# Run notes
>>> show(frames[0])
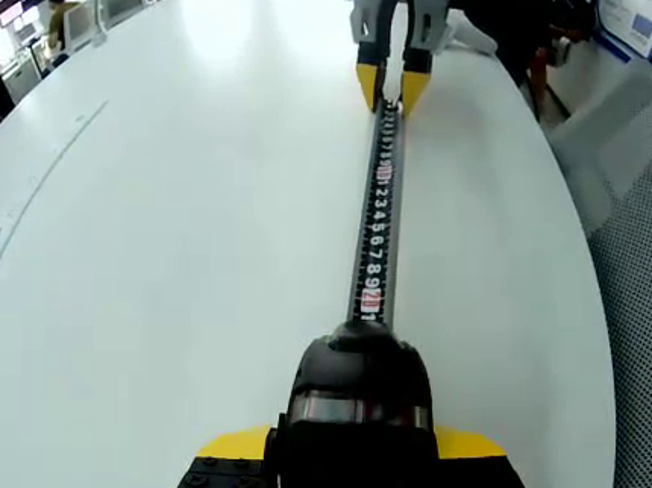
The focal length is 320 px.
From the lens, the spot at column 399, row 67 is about 36.3 centimetres away.
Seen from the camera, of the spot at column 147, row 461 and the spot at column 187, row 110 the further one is the spot at column 187, row 110.
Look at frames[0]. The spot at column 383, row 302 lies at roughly 17.7 centimetres from the camera.
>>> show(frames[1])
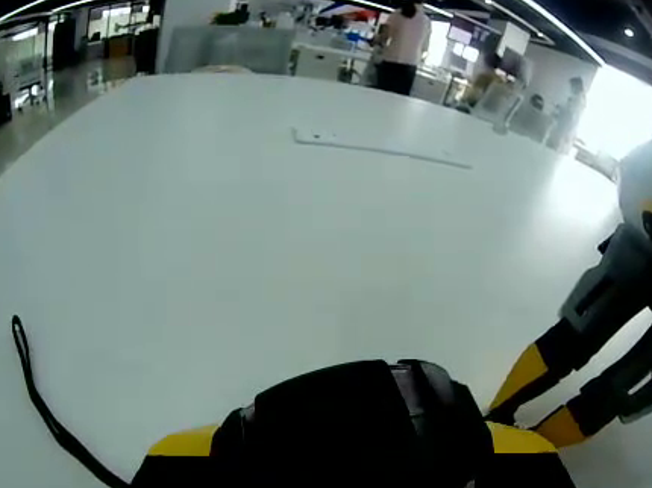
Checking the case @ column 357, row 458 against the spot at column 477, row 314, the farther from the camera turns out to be the spot at column 477, row 314.
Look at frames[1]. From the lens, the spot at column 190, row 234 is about 23.5 centimetres away.
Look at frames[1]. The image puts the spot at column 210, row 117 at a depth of 46.4 centimetres.
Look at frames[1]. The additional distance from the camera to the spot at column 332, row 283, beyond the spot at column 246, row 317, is 3.5 centimetres.
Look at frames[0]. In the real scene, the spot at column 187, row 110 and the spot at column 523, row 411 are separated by 41.6 centimetres, point to point.
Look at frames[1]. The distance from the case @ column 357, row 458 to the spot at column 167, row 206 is 25.9 centimetres.
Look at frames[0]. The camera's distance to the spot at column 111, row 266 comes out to 21.1 centimetres.
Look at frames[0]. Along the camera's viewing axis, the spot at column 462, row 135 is 27.6 centimetres out.
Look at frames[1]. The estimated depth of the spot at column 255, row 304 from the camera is 19.3 centimetres.
